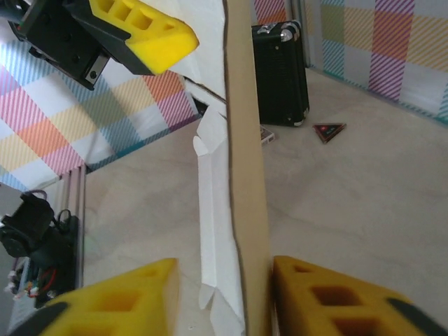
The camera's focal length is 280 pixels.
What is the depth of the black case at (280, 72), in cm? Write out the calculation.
Actual size ≈ 20.6 cm
Endpoints: (276, 23), (285, 124)
Size in pixels = √((285 − 276)² + (124 − 23)²) = 101 px
Distance = focal length × actual size ÷ size in pixels = 280 × 20.6 ÷ 101 = 57.1 cm
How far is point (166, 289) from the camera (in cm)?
7.6
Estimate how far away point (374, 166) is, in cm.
47.9
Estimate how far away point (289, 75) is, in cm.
52.5
